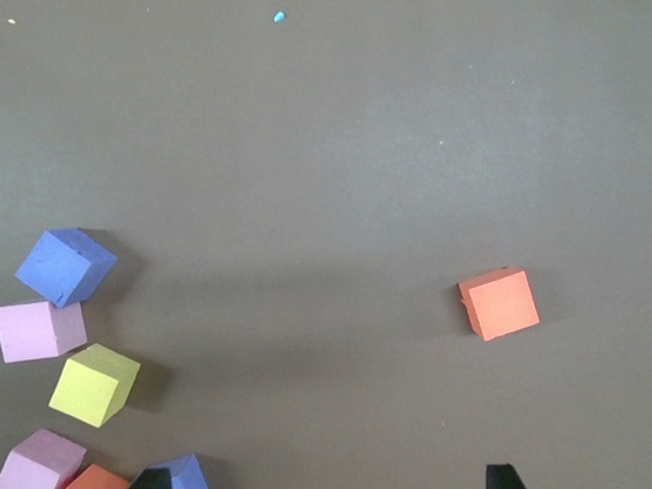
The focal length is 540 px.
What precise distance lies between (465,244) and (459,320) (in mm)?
88

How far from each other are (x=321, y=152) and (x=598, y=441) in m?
0.475

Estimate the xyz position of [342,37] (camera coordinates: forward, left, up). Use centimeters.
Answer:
(59.4, -1.9, 22.4)

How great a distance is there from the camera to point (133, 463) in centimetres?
64.6

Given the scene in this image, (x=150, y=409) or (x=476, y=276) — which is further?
(x=150, y=409)

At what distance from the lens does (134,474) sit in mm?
647

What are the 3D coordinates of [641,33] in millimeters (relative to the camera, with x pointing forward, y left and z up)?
(570, -345, 231)

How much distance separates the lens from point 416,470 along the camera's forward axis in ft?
2.040

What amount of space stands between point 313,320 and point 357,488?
215 mm

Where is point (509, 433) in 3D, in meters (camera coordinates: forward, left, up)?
(0.611, -0.219, -0.226)

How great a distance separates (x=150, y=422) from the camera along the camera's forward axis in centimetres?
64.1

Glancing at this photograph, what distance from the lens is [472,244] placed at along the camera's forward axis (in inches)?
23.58

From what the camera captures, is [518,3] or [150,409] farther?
[150,409]

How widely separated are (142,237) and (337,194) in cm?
22.7

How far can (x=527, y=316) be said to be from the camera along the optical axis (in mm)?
540

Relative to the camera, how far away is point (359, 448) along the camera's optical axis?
0.625 meters

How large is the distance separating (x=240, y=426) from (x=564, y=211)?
0.453 meters

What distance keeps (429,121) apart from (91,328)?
456 mm

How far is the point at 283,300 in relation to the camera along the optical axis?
2.030 ft

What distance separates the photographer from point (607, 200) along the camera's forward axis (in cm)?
58.4
